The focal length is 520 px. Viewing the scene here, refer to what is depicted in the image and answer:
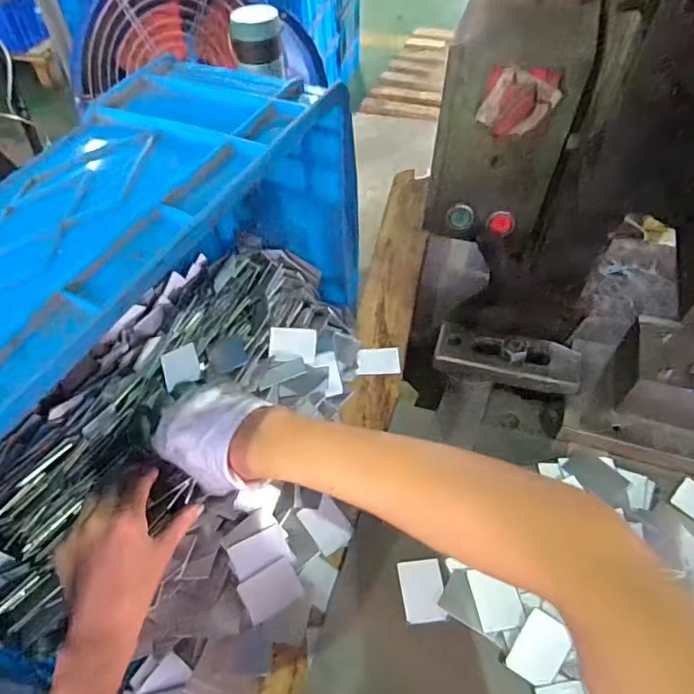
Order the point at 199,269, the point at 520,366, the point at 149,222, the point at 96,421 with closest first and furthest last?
the point at 149,222
the point at 96,421
the point at 520,366
the point at 199,269

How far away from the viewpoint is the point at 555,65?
18.73 inches

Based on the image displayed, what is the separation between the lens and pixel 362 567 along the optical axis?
0.42m

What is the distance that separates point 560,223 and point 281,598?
45.6cm

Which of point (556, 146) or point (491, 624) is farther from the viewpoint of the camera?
point (556, 146)

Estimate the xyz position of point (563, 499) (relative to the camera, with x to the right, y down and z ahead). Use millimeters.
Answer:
(104, 74, 252)

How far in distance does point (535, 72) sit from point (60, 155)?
393 mm

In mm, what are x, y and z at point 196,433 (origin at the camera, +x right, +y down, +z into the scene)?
(-104, 60, 354)

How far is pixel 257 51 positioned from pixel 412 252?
1.093 ft

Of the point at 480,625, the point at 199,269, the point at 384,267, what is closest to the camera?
the point at 480,625

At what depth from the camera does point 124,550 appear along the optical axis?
342mm

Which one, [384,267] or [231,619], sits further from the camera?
[384,267]

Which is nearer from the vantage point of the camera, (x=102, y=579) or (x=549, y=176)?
(x=102, y=579)

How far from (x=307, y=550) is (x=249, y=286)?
0.28m

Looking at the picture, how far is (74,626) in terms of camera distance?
0.32 metres

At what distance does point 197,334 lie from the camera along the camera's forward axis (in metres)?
0.52

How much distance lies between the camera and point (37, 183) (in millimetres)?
344

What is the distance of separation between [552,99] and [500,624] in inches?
17.47

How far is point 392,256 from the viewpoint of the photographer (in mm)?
678

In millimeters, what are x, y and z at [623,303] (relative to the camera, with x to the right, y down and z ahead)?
(366, -55, 719)

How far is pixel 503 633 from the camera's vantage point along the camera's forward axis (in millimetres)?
389

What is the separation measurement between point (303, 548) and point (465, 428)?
19.7 centimetres

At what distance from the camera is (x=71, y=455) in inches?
16.96
